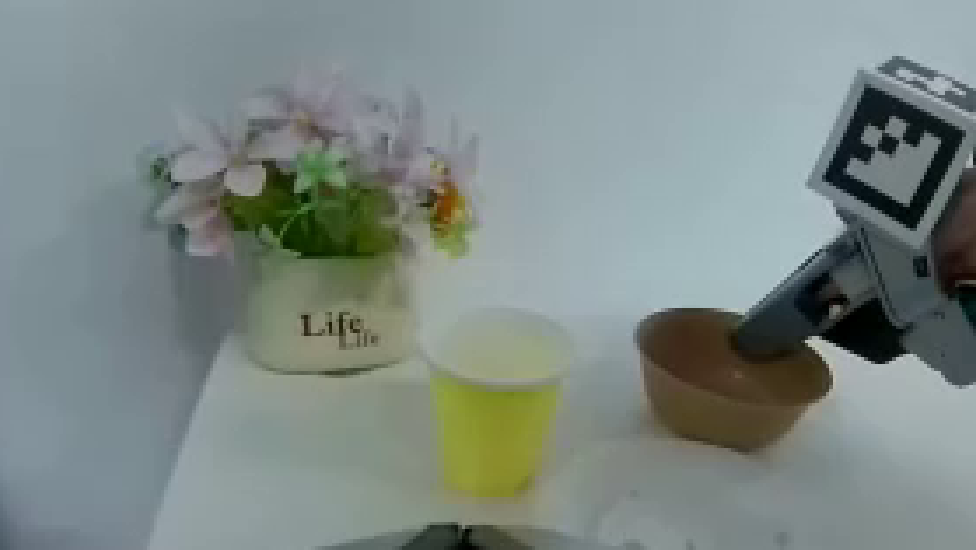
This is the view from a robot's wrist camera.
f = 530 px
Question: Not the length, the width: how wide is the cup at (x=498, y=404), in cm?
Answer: I'd say 5.6 cm.

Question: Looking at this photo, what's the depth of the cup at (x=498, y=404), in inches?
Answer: Close to 8.7 in.

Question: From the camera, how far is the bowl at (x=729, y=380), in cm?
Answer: Roughly 31.8 cm.

